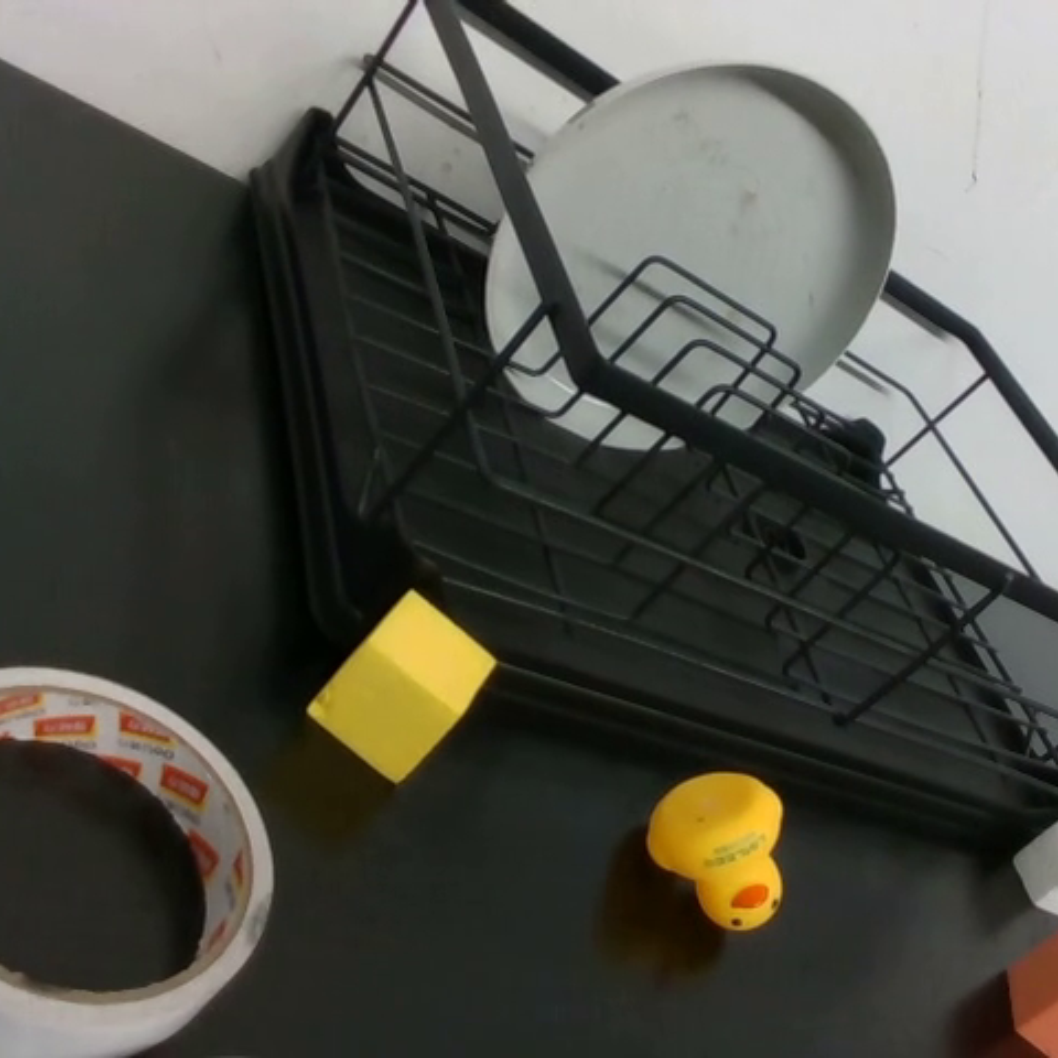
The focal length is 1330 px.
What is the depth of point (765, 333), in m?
0.650
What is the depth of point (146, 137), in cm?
59.2
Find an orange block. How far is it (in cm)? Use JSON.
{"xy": [1041, 990], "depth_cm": 54.7}
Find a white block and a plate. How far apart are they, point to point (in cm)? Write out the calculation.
White block: pixel (1052, 860), depth ~ 64.1 cm
Plate: pixel (737, 177), depth ~ 58.9 cm
Difference in the image plane ~ 34.9 cm
Depth difference = 64.1 - 58.9 = 5.2 cm
Total distance = sqrt(difference in the image plane**2 + depth difference**2) = sqrt(34.9**2 + 5.2**2) = 35.3 cm
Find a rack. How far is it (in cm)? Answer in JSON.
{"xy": [772, 644], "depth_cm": 60.0}
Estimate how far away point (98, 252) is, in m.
0.503
